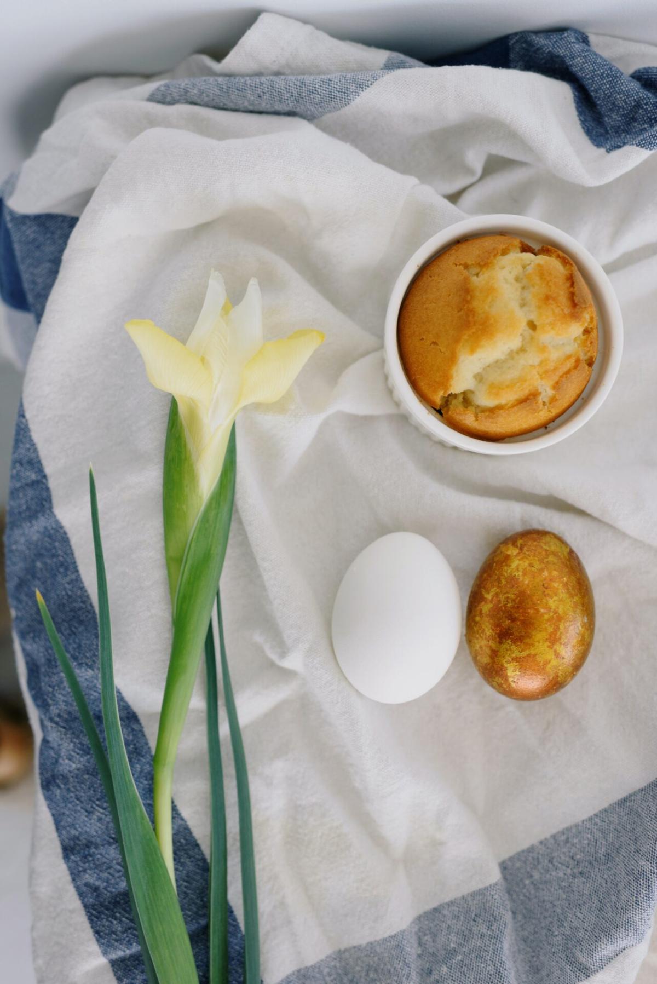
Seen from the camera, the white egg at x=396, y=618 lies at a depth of 368 mm.
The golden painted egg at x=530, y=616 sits 368 mm from the camera.
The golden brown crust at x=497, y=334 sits 352 mm from the camera.
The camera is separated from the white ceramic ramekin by 370 mm.
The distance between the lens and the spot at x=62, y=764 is 399 mm.
